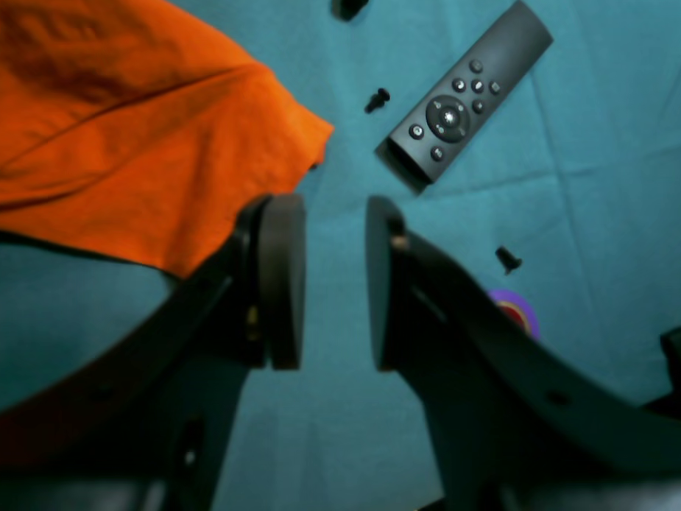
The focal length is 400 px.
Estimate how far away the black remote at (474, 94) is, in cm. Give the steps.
Physical size ≈ 3.8 cm
Opposite edges: (449, 71), (493, 111)
Size in the image = √((493 - 449)² + (111 - 71)²) = 59 px
Distance = focal length × physical size / size in the image = 400 × 3.8 / 59 = 25.8 cm
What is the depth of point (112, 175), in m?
0.194
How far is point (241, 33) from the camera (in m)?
0.223
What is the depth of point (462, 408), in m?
0.070
